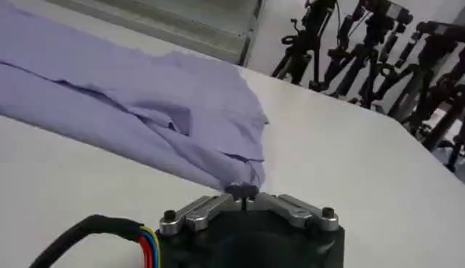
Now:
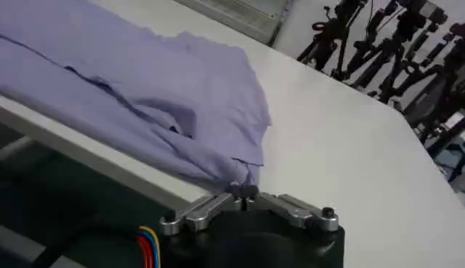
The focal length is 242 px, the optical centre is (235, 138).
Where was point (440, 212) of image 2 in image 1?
out of view
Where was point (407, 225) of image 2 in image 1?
out of view
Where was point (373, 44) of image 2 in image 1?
[347, 50]
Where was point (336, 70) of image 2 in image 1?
[314, 81]
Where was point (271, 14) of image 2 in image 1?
[238, 34]
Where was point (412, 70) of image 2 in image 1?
[387, 72]
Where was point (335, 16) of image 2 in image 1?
[303, 28]
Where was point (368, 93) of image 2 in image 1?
[350, 100]
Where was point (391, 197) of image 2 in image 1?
[434, 243]
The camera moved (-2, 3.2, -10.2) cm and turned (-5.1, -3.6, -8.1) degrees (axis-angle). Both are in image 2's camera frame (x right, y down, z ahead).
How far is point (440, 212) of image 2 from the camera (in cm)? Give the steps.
Same point in image 1: out of view, so can't triangulate
Estimated depth ≈ 37.3 cm
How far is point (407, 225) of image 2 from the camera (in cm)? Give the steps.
Same point in image 1: out of view, so can't triangulate
Estimated depth ≈ 32.0 cm
